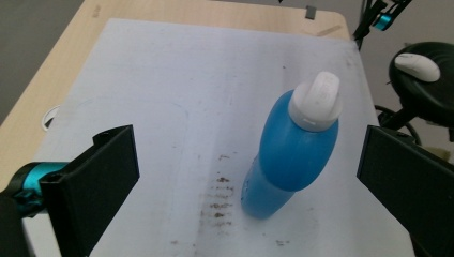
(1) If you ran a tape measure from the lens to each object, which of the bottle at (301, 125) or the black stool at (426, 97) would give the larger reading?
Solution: the black stool
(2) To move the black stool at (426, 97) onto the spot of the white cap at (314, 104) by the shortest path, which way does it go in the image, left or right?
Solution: left
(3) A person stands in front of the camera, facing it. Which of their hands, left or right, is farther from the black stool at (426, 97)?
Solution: right
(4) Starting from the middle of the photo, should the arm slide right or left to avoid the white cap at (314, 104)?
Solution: left
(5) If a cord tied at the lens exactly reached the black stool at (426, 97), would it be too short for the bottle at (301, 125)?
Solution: no
